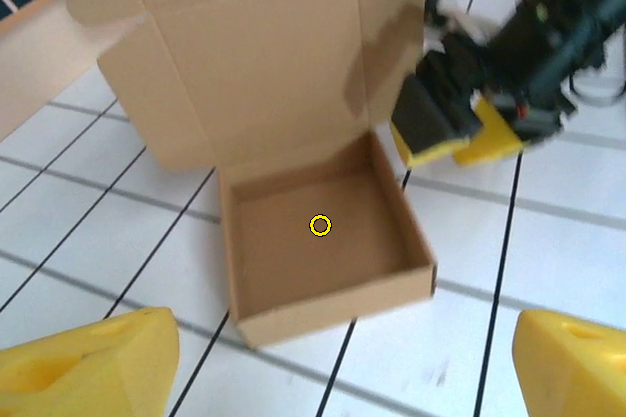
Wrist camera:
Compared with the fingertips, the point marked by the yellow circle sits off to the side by 0.8 inches to the left.
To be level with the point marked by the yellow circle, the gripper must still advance 10.6 inches.
